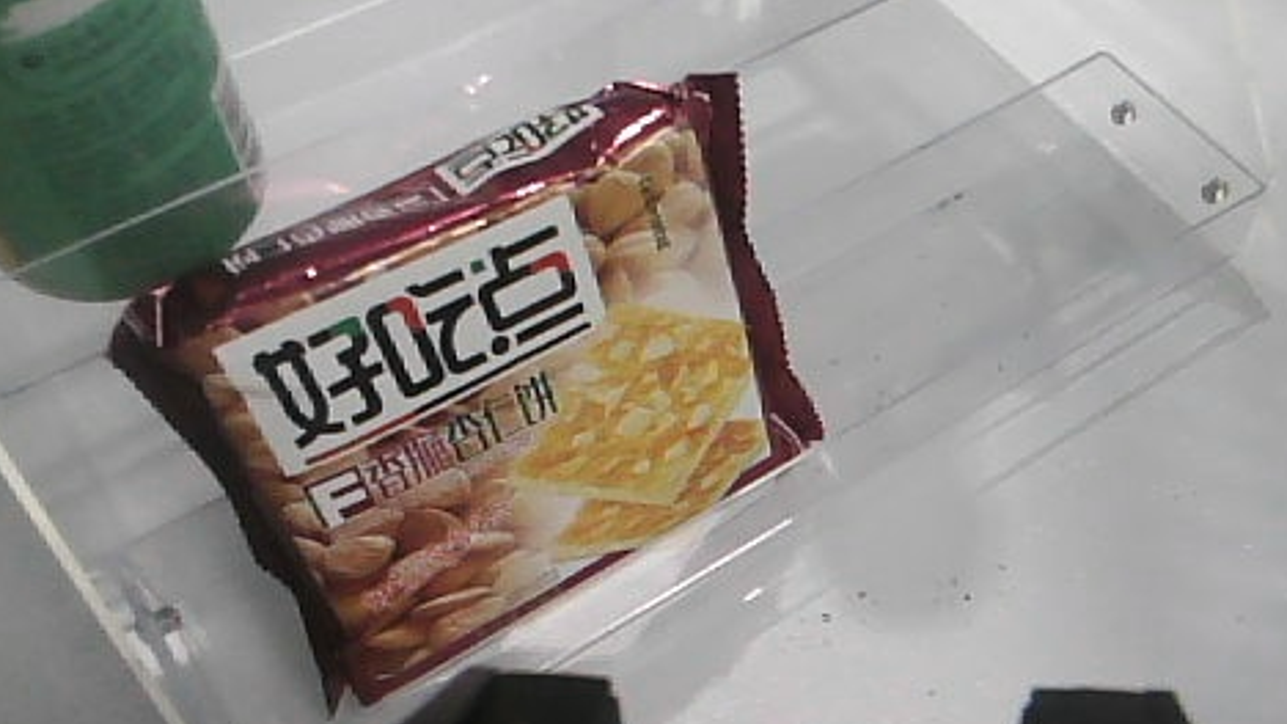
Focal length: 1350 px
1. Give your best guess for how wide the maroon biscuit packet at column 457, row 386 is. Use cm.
13.4 cm
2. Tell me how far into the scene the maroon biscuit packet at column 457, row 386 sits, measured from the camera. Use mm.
303 mm
